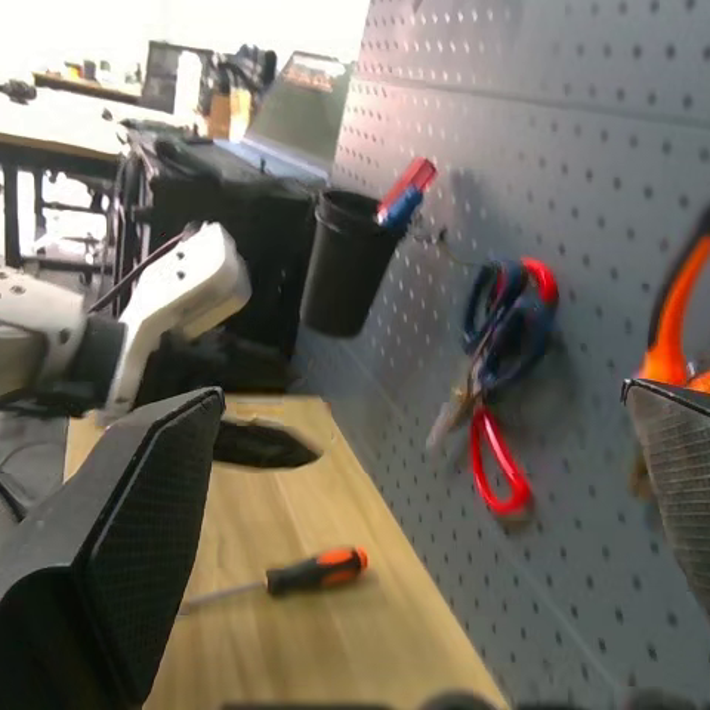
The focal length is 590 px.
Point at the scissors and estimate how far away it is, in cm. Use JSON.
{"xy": [515, 295], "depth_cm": 38.1}
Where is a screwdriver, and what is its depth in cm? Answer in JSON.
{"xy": [340, 565], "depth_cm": 45.7}
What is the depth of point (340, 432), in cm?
67.2
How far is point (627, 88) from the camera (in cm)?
31.9
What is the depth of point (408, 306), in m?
0.536
